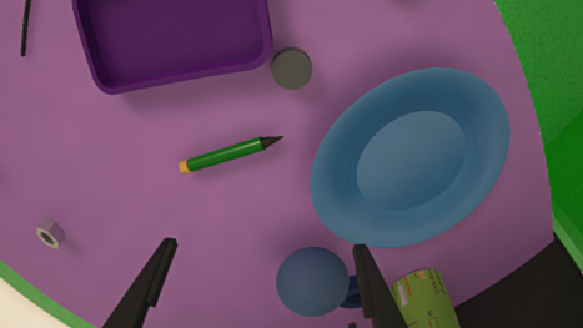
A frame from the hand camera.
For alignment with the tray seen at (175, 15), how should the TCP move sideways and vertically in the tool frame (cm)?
left by 6.6 centimetres, up by 7.6 centimetres
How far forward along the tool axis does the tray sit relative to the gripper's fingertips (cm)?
11.3 centimetres
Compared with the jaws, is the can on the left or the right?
right
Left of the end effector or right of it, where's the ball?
right
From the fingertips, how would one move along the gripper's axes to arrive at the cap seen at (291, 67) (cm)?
right by 1.0 centimetres, up by 4.0 centimetres, forward by 10.6 centimetres
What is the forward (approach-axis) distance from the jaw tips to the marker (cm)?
10.9 centimetres
